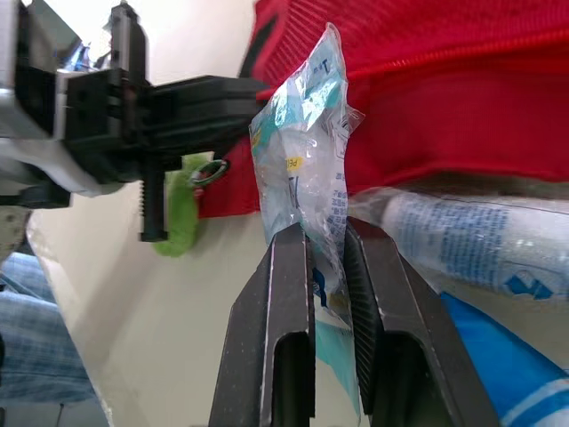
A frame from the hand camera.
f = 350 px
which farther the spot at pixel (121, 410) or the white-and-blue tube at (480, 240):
The spot at pixel (121, 410)
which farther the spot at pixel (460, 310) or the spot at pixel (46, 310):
The spot at pixel (46, 310)
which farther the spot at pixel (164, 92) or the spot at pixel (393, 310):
The spot at pixel (164, 92)
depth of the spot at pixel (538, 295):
10.2 centimetres
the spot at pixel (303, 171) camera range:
9.3 centimetres
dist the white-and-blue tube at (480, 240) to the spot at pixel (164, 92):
15.5 centimetres
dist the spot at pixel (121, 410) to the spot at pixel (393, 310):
25.1 centimetres
